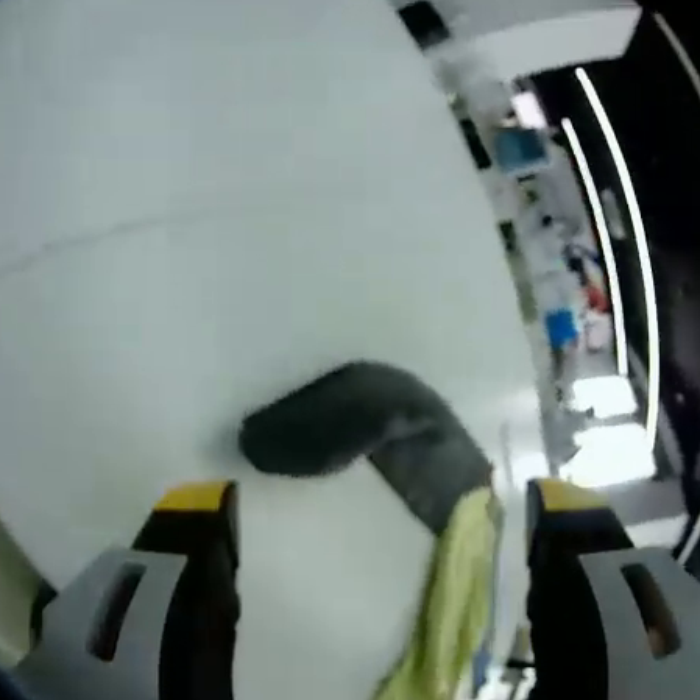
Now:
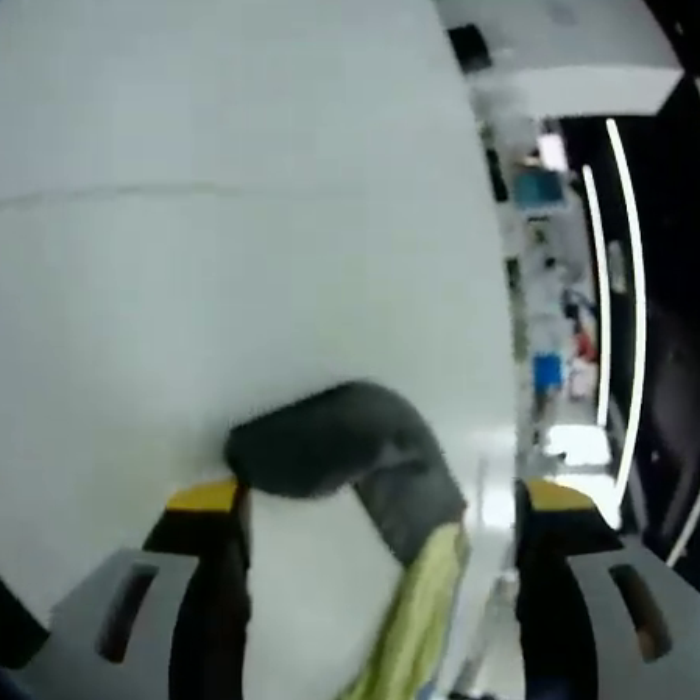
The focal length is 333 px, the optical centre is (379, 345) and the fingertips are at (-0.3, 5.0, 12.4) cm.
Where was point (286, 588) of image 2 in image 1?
[313, 568]
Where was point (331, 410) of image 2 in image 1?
[336, 392]
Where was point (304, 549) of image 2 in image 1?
[329, 526]
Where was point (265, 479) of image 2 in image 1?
[278, 462]
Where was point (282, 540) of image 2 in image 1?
[304, 518]
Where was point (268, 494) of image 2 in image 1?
[282, 476]
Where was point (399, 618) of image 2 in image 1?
[437, 588]
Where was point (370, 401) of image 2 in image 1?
[373, 379]
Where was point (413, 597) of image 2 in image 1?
[449, 566]
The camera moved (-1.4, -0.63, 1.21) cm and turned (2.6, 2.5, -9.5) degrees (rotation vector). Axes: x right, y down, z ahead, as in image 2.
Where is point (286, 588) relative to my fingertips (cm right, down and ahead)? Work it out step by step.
Same point in image 1: (313, 568)
Lens distortion: too large to triangulate
Estimated depth: about 15.2 cm
Right of the camera: about -5.5 cm
Down from the camera: about 14.4 cm
From the fingertips = (right, down, depth) - fingertips = (-5.5, 14.4, 15.2) - (-0.3, 5.0, 12.4) = (-5.2, 9.4, 2.8) cm
Between the fingers? no
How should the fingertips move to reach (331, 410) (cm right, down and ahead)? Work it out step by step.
Same point in image 1: (336, 392)
Lens distortion: small
With the camera's turn undone = (336, 392) rotated by (-2.6, -2.5, 9.5) degrees = (312, 399)
Disparity in x = 312 - 331 = -19 px
Pixels from centre = 312 - 379 = -67 px
Depth = (focal length * move right - pixels from centre * move ahead) / disparity = (333 * (-1.4) - (-67) * 1.21) / (-19) = (-466.2 - (-81.07)) / (-19) = -385.13 / (-19) = 20.3 cm
Right of the camera: about -3.0 cm
Down from the camera: about 4.1 cm
From the fingertips = (right, down, depth) - fingertips = (-3.0, 4.1, 20.3) - (-0.3, 5.0, 12.4) = (-2.7, -0.9, 7.9) cm
Between the fingers? no
